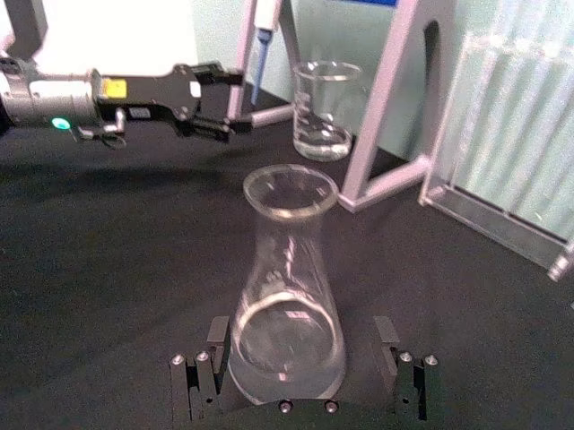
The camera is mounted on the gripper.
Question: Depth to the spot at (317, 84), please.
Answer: The camera is separated from the spot at (317, 84) by 17.6 in.

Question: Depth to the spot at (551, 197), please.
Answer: The camera is separated from the spot at (551, 197) by 14.6 in.

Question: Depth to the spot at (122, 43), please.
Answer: The camera is separated from the spot at (122, 43) by 35.6 in.

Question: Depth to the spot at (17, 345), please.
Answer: The camera is separated from the spot at (17, 345) by 10.4 in.

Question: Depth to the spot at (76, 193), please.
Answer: The camera is separated from the spot at (76, 193) by 17.2 in.

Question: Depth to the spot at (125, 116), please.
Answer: The camera is separated from the spot at (125, 116) by 13.4 in.

